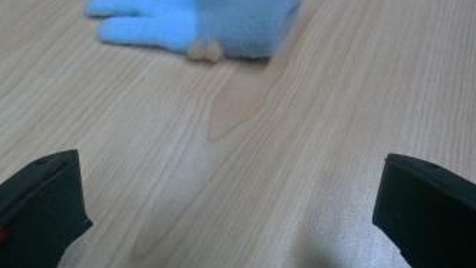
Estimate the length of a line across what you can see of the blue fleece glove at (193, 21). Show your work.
Actual size ≈ 10.9 cm
Edge pixels: (102, 21), (292, 21)
Apparent size = 292 − 102 = 190 px
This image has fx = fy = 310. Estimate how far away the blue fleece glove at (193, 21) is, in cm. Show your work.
Depth = focal length × actual size ÷ apparent size = 310 × 10.9 ÷ 190 = 17.8 cm
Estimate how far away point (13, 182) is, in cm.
7.1
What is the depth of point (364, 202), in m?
0.118
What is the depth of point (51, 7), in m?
0.202
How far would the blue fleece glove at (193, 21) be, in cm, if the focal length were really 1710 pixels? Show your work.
Depth = focal length × actual size ÷ apparent size = 1710 × 10.9 ÷ 190 = 98.1 cm
